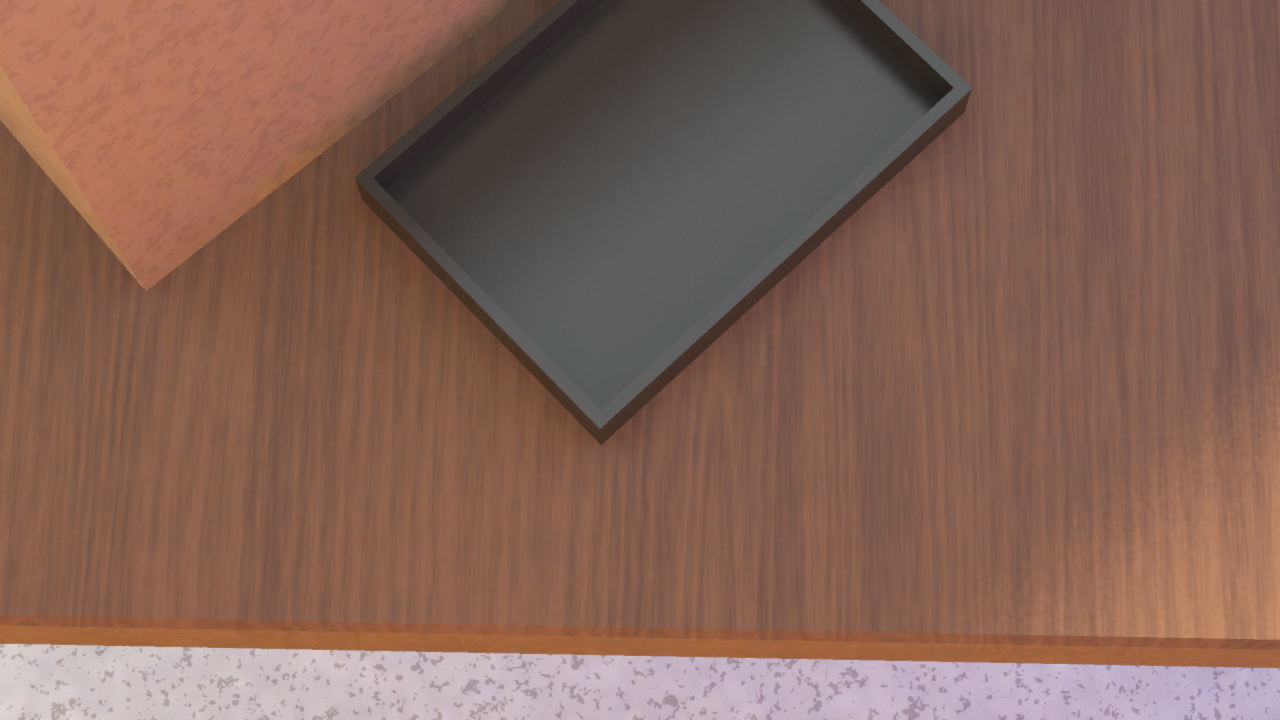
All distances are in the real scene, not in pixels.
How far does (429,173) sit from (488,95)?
24mm

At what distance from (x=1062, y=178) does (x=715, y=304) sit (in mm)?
91

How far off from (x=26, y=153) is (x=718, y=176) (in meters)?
0.168

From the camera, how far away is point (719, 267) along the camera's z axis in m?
0.578

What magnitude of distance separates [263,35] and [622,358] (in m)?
0.116

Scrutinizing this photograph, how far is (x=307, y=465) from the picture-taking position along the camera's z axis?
1.862 ft

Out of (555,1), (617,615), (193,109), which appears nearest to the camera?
(193,109)

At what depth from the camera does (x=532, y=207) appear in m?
0.582

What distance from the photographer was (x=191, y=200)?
557 mm

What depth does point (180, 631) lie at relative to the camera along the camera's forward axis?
0.562 metres

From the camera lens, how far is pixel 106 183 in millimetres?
519

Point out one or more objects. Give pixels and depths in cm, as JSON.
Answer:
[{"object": "tray", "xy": [654, 175], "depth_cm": 58.4}]

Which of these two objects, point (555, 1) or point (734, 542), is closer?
point (734, 542)

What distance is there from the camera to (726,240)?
0.580 m

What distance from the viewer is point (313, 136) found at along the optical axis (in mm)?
578

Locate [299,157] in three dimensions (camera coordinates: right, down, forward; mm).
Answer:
(-82, -49, 582)

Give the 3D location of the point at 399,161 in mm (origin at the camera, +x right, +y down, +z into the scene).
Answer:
(-57, -47, 576)
